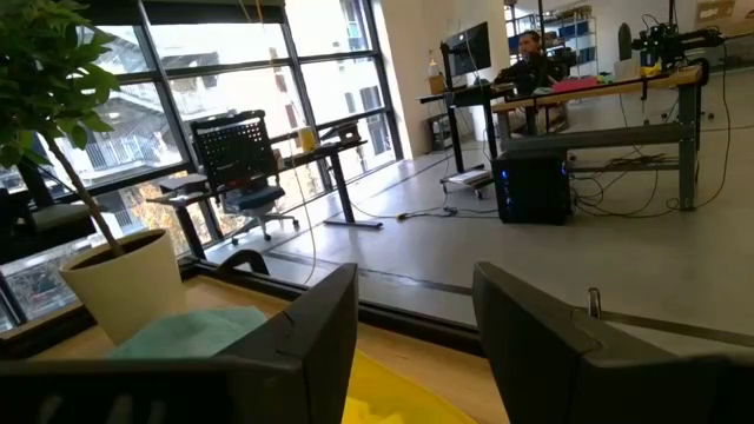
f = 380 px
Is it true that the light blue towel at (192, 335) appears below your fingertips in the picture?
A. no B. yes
B
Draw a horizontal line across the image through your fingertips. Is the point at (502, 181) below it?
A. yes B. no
B
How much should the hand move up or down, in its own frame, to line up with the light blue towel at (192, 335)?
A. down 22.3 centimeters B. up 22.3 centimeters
A
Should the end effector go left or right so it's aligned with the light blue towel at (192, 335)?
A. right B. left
B
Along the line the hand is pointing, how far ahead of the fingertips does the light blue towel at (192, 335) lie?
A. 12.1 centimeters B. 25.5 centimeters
B
